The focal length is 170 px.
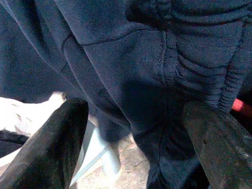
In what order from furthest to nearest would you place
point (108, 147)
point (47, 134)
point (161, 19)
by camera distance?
point (108, 147) > point (161, 19) > point (47, 134)

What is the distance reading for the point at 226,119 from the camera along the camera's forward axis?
6.9cm

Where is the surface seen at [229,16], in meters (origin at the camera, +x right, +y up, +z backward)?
(0.042, 0.031, -0.067)

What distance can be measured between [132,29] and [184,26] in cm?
3.0

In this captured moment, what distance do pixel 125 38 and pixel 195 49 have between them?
0.04 m

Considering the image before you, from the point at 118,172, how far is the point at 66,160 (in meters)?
0.81

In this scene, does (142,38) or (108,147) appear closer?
(142,38)

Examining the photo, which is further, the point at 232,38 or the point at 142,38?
the point at 142,38

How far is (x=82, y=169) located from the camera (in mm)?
543

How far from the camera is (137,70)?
11.4 centimetres

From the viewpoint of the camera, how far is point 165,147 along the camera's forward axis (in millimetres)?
153

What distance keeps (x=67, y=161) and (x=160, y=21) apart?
0.08 metres

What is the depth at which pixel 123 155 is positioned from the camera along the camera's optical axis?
85.2 cm

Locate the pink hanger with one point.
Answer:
(242, 106)

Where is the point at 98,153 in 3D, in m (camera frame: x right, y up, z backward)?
(-0.097, -0.204, -0.577)

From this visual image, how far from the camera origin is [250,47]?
76 millimetres

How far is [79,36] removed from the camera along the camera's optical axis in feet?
0.31

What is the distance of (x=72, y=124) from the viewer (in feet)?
0.24
